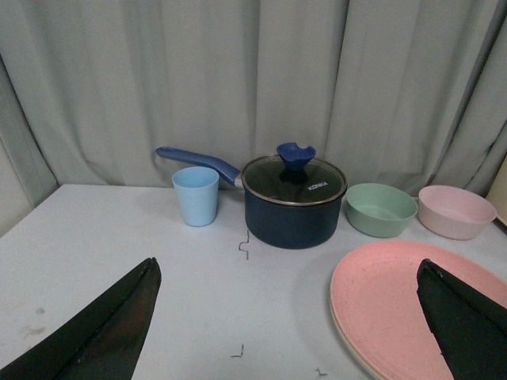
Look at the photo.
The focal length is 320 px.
**Question:** In the image from the wrist camera, what shift lines the gripper up on the pink plate @ <380, 309>? Reply in plain English.
**Answer:** 14.8 centimeters to the right and 24.7 centimeters down to line up with the pink plate @ <380, 309>.

**Question:** How much further along its pointing direction must the tool tip go to reach the level of the pink plate @ <380, 309>? Tell me briefly.
**Answer:** 18.7 centimeters in the pointing direction.

